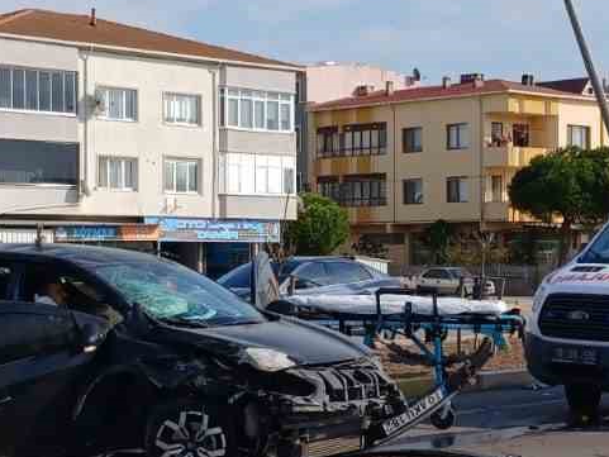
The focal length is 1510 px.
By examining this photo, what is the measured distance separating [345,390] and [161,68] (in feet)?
167

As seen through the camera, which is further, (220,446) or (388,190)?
(388,190)

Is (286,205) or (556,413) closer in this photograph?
(556,413)

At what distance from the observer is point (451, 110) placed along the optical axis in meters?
76.3

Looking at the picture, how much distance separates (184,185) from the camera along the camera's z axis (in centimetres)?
6031

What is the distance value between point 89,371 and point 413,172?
2709 inches

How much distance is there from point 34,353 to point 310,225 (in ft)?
186

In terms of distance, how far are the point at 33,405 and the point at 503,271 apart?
178 feet

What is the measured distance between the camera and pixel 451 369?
41.6 feet

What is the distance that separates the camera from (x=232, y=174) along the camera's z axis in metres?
61.9

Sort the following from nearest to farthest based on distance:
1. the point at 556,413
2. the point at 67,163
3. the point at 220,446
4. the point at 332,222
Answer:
the point at 220,446, the point at 556,413, the point at 67,163, the point at 332,222

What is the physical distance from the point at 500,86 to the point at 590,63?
176 ft

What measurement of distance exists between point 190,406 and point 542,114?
69.1 metres

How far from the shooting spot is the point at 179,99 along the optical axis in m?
60.3

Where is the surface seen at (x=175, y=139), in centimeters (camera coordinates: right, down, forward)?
(-516, -354, 5996)

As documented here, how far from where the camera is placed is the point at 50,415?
967 centimetres

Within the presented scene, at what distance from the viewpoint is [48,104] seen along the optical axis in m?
55.8

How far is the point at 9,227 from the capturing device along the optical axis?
175 feet

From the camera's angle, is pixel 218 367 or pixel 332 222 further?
pixel 332 222

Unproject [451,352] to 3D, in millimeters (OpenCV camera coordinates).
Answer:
(1852, 1566, 19110)

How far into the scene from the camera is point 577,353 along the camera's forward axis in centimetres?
1270

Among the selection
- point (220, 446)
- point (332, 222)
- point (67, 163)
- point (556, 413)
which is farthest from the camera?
point (332, 222)

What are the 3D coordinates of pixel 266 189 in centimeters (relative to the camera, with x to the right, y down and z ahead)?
(-160, -165, 6312)
